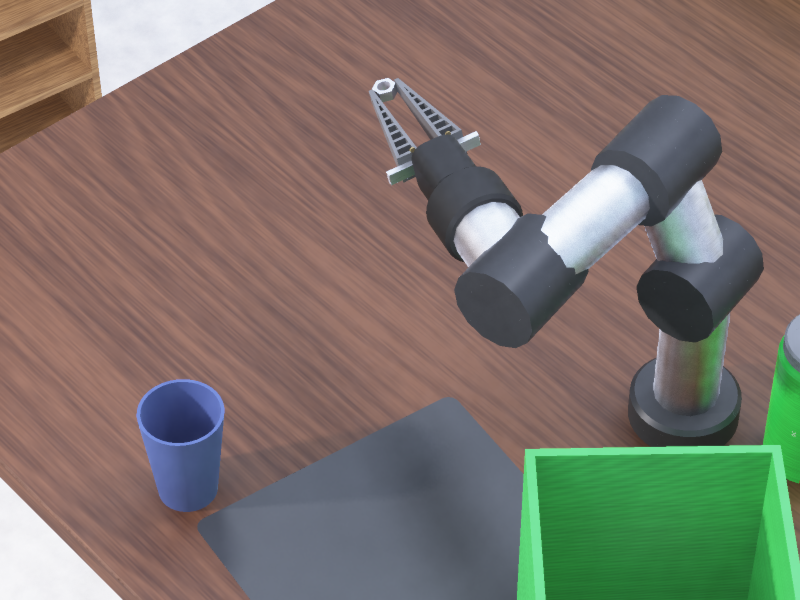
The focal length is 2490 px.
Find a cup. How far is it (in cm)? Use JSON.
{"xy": [183, 441], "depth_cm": 219.5}
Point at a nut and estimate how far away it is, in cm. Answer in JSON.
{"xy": [388, 89], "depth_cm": 222.5}
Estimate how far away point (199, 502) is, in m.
2.18
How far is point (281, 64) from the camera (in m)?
2.59
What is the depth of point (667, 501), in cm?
198.5
